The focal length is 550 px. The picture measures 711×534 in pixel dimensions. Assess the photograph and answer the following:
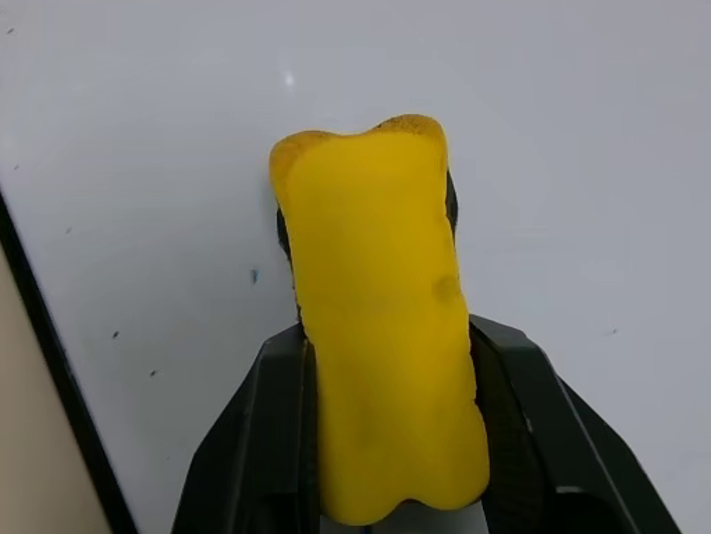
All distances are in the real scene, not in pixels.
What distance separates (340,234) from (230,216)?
0.135 feet

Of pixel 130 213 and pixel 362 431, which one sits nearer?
pixel 362 431

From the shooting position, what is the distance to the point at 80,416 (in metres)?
0.105

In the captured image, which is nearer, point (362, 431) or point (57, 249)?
point (362, 431)

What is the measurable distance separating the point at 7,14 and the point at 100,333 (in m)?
0.089

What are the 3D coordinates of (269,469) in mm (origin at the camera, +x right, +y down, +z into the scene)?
(-10, 24, 62)

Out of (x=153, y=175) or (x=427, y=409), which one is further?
(x=153, y=175)

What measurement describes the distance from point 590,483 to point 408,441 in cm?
2.6

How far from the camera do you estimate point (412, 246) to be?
0.089 m

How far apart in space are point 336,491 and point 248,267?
54mm

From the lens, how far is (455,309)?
8.9 cm

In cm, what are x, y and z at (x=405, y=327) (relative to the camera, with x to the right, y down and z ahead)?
(0.8, 0.9, 8.3)

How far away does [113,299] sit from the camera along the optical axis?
11.4cm

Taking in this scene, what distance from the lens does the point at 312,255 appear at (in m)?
0.091

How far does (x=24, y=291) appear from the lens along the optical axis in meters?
0.114

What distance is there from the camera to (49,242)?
4.68 inches

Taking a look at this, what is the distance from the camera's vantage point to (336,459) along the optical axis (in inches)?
3.18

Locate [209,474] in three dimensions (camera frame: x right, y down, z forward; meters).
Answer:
(-0.017, 0.025, 0.063)

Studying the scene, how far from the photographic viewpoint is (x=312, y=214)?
9.3 centimetres

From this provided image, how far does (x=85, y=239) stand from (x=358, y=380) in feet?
0.243

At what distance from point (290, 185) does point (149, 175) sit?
45mm
